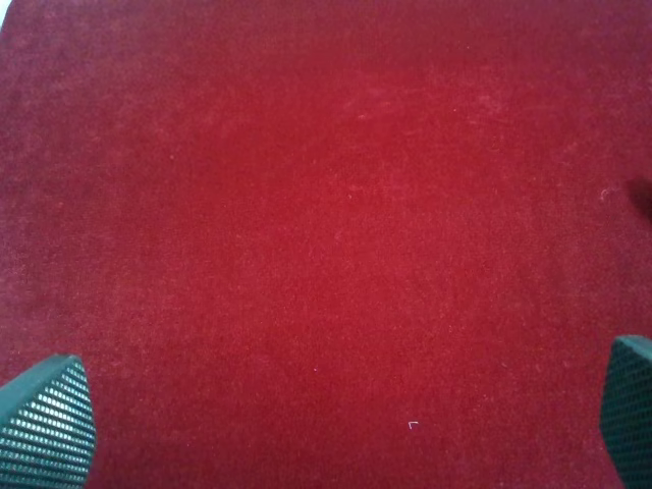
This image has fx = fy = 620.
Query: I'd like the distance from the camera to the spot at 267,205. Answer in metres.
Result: Roughly 0.446 m.
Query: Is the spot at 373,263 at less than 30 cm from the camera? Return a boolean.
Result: False
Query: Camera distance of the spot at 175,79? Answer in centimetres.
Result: Roughly 52.0 cm.
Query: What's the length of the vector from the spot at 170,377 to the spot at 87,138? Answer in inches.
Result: Roughly 8.6 in.
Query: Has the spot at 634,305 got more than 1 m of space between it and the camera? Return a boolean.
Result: False
